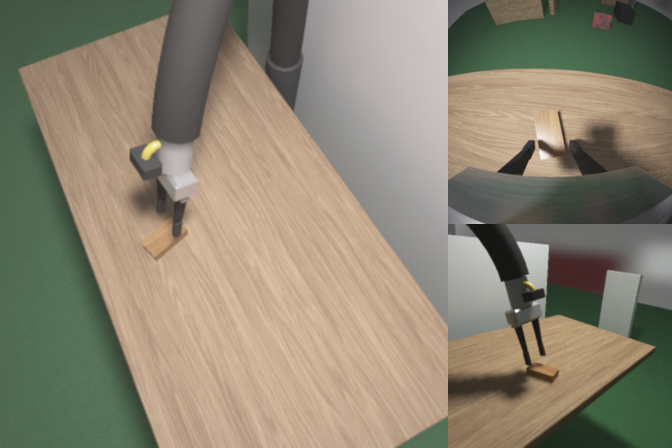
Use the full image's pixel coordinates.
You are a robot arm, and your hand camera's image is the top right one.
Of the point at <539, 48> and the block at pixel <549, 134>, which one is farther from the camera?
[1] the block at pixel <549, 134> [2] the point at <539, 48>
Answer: 2
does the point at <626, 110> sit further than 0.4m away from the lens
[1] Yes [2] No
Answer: 2
